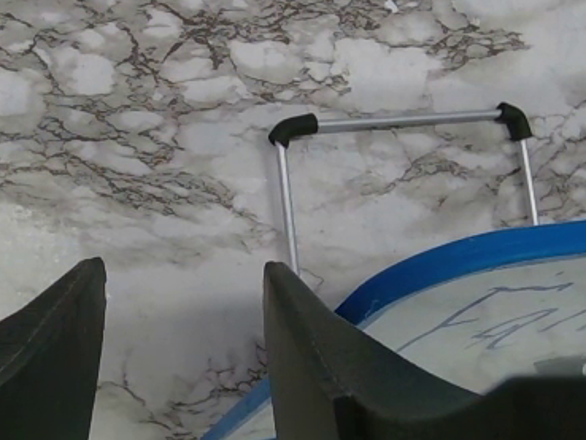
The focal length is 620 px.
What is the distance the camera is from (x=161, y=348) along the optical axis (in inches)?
11.44

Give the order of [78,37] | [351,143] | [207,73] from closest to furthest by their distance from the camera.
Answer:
[78,37] → [207,73] → [351,143]

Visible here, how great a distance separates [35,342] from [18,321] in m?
0.01

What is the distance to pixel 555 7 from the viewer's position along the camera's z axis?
1.293 feet

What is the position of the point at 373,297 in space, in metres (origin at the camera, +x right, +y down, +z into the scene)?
(0.014, 0.013, 0.112)

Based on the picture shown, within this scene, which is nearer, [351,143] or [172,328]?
[172,328]

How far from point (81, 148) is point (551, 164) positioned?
0.27 m

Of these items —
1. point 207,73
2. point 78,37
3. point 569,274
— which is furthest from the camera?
point 207,73

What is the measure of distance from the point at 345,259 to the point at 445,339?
17.2 centimetres

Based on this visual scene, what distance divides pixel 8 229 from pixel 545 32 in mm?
326

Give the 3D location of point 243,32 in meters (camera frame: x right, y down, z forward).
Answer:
(-0.026, -0.097, 0.319)

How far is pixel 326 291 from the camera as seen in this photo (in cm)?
32.2

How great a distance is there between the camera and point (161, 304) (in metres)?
0.29

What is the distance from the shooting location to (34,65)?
0.916ft

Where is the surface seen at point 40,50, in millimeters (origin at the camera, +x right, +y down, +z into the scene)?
(-120, -81, 281)

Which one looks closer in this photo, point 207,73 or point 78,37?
point 78,37

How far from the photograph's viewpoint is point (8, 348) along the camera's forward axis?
0.09 meters

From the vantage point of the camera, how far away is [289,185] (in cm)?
32.0

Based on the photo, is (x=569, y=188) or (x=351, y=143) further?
(x=569, y=188)

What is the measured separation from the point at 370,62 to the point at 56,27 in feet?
0.55

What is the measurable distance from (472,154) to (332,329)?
28.1cm

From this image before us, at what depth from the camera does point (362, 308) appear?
113 mm

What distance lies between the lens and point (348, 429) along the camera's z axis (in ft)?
0.20
